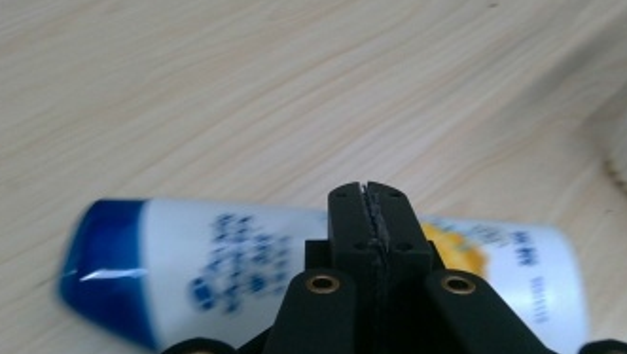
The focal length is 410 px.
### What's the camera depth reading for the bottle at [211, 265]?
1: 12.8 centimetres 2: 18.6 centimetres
1

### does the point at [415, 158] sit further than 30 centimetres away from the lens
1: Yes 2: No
2

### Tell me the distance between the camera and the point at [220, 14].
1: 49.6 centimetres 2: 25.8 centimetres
2

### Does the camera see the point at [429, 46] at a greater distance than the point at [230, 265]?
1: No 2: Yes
2

